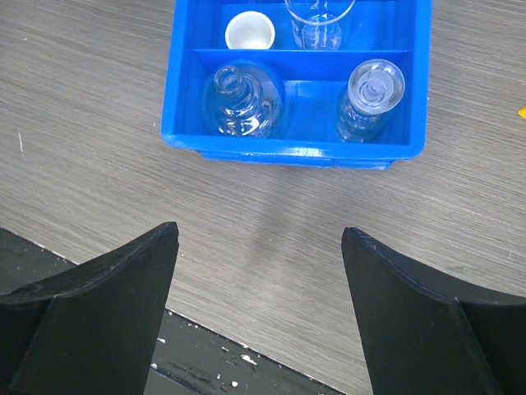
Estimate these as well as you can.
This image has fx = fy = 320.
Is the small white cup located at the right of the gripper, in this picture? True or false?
false
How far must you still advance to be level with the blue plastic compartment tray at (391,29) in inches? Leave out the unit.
9.3
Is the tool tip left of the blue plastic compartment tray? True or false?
true
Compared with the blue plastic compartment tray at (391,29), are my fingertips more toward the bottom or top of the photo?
bottom
